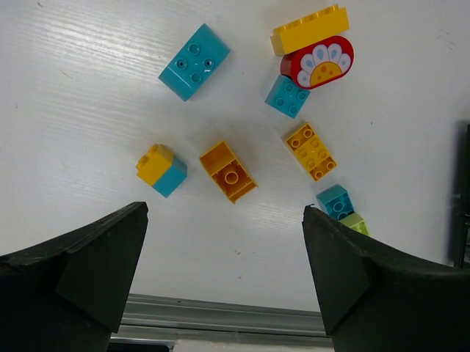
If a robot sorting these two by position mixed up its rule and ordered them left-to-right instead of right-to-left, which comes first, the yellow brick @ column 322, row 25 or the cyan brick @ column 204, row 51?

the cyan brick

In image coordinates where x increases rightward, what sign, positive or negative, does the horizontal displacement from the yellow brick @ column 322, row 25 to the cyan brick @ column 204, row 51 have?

negative

